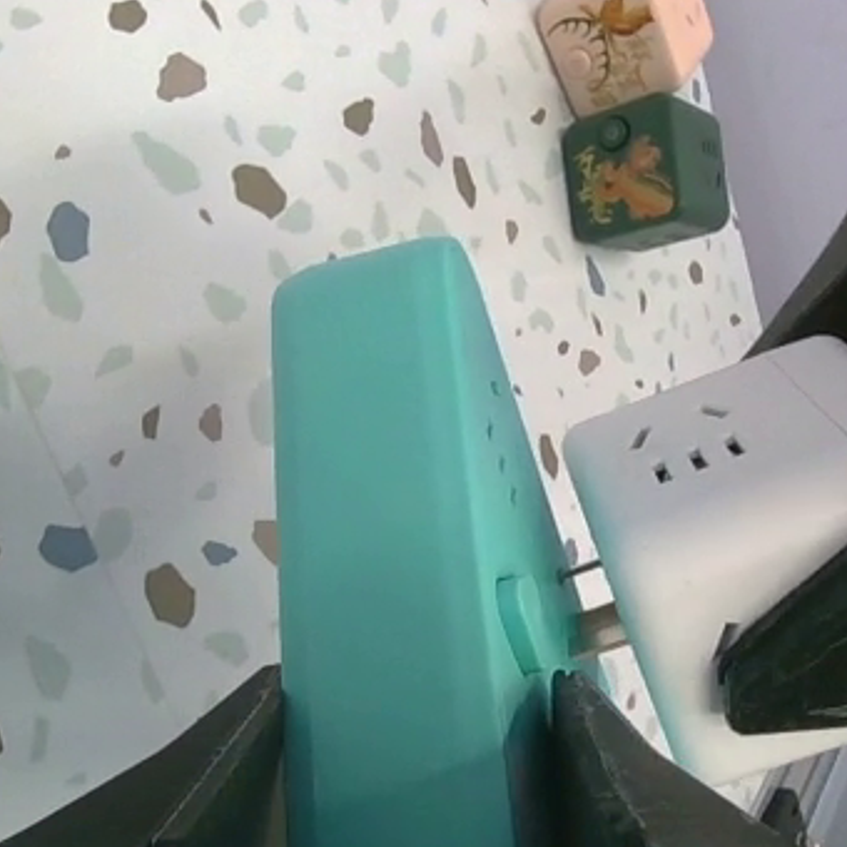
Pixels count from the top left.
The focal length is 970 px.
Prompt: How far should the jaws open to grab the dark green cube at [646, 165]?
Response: I'd put it at 7.4 centimeters.

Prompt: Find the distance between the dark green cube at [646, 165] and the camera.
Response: Around 42.7 centimeters.

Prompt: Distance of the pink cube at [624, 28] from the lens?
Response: Roughly 42.5 centimeters.

